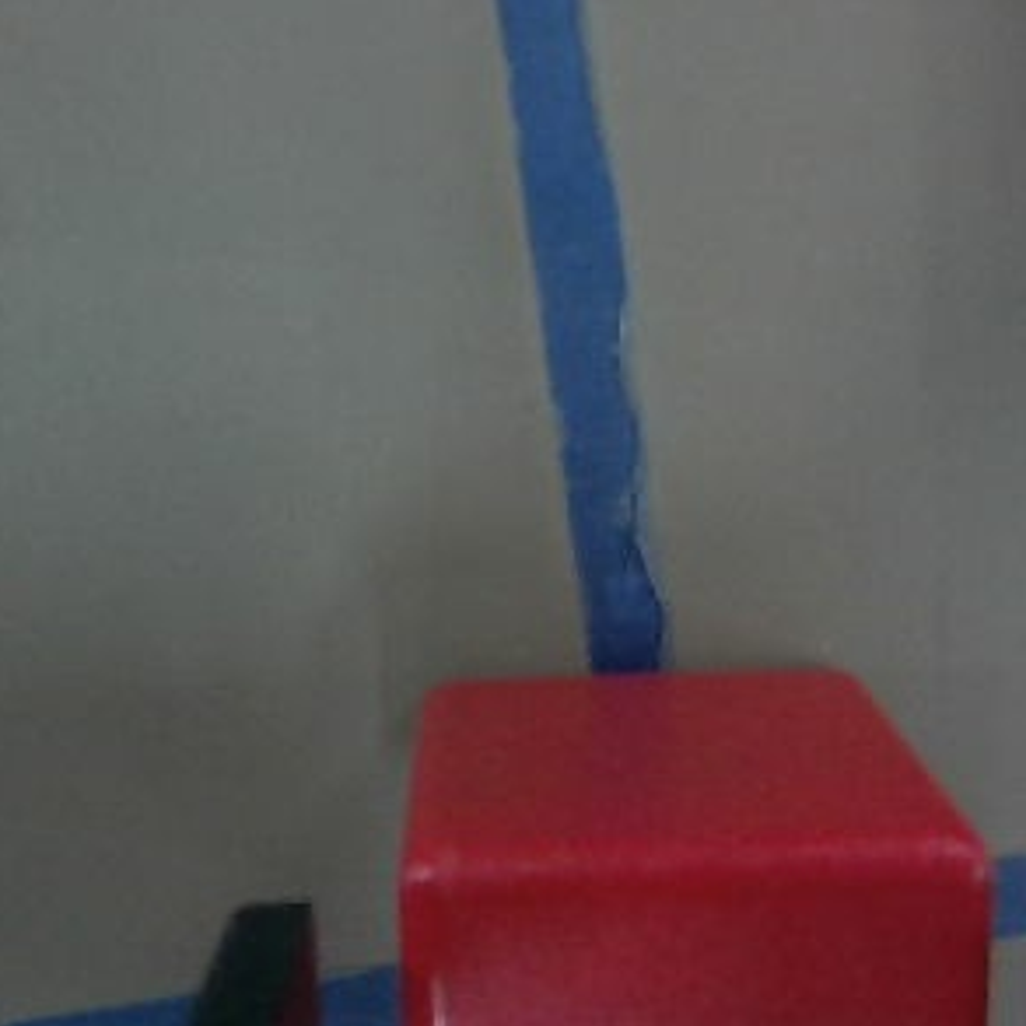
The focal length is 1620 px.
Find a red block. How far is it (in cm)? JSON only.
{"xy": [695, 891], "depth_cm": 13.7}
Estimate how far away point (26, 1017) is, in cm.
18.6
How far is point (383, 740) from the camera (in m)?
0.184
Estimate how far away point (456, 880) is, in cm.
13.6
